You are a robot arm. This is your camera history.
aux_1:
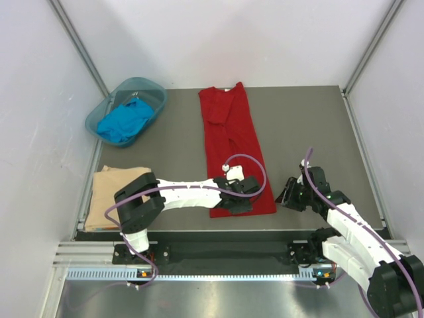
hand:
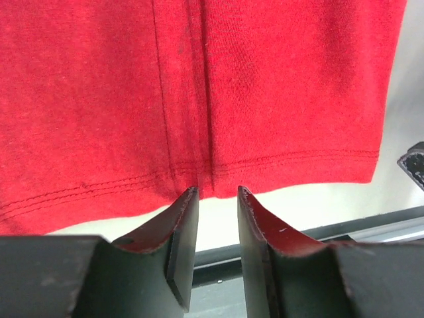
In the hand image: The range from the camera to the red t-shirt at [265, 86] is 14.0 centimeters.
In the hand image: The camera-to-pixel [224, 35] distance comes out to 12.0 centimeters.
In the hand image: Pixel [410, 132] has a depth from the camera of 20.1 centimeters.
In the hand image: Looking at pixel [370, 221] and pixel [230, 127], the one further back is pixel [370, 221].
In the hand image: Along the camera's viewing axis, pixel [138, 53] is 11.6 centimeters out.
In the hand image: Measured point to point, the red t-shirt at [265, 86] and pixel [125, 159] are 8.4 centimeters apart.
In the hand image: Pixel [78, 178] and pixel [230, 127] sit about 8.6 centimeters from each other.
